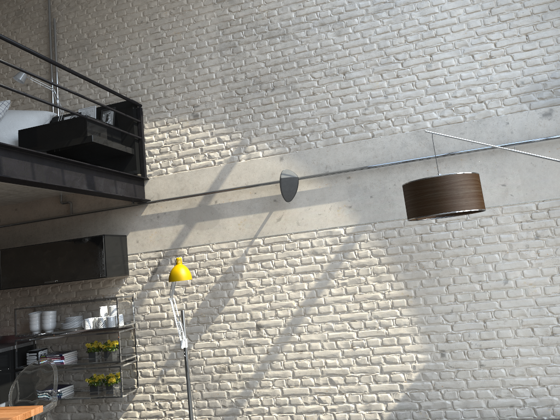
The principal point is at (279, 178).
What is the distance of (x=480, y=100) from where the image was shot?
14.2 feet

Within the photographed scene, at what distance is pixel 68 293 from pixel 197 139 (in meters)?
2.21

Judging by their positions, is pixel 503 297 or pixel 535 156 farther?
pixel 503 297

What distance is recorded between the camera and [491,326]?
4.06 meters

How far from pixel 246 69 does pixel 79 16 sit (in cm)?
229

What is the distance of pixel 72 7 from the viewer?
5775 mm

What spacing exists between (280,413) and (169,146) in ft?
9.37

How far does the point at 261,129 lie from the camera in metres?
4.88

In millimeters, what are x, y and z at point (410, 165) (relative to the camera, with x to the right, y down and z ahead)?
(1196, -120, 4418)

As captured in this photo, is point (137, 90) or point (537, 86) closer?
point (537, 86)

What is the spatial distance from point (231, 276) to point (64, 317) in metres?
1.96

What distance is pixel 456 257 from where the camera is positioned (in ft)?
13.8

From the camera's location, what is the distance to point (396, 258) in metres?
4.34

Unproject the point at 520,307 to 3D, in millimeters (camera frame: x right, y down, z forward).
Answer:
(1999, 1071, 4017)

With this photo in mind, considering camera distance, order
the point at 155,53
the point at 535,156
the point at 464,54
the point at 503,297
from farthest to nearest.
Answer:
the point at 155,53 > the point at 464,54 > the point at 503,297 > the point at 535,156

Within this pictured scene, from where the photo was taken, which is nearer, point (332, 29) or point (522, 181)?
point (522, 181)

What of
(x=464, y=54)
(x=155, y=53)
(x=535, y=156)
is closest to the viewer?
(x=535, y=156)

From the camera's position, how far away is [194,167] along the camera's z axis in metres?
5.03

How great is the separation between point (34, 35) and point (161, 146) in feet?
7.60

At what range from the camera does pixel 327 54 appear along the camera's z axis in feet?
15.7

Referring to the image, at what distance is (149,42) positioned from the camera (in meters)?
5.41

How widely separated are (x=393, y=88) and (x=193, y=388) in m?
3.47

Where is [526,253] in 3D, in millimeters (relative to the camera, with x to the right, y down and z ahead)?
(2068, 628, 4054)
